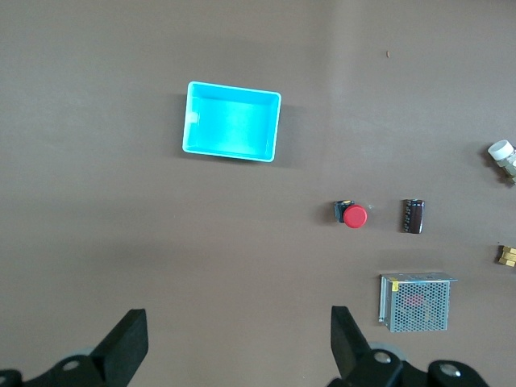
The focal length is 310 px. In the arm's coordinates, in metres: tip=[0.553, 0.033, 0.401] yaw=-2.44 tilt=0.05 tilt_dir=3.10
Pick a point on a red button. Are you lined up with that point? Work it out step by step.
Red button: pixel (355, 215)
Going straight down, the gripper lands at: (246, 204)
Gap right in the picture ~ 0.175 m
Gap up in the picture ~ -0.012 m
Picture right, in the arm's axes = (cos(yaw), sin(yaw)) = (cos(-2.44), sin(-2.44)) = (-0.764, -0.645)
Picture up, in the arm's axes = (-sin(yaw), cos(yaw)) = (0.645, -0.764)
Move = gap right * picture right + gap up * picture up = 0.175 * (-0.764, -0.645) + (-0.012) * (0.645, -0.764) = (-0.141, -0.104) m
New position = tip + move = (0.553, 0.033) + (-0.141, -0.104) = (0.412, -0.071) m
Distance to move = sqrt((-0.141)**2 + (-0.104)**2) = 0.175 m
Lined up (within 0.02 m)? 0.175 >= 0.02, so no
